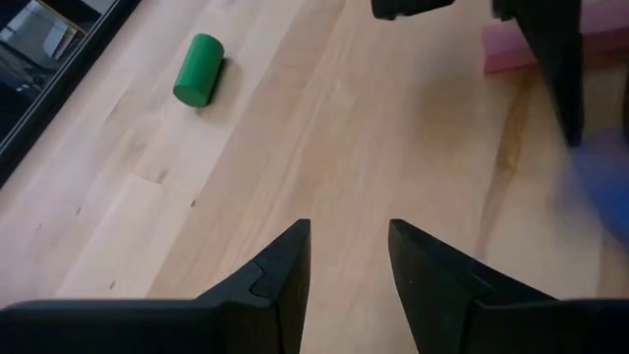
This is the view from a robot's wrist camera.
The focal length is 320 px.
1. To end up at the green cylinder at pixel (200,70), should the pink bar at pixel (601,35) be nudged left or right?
left
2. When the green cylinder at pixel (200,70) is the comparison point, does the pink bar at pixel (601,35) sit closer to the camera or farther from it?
closer
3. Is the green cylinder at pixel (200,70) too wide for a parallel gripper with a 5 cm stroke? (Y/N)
N.
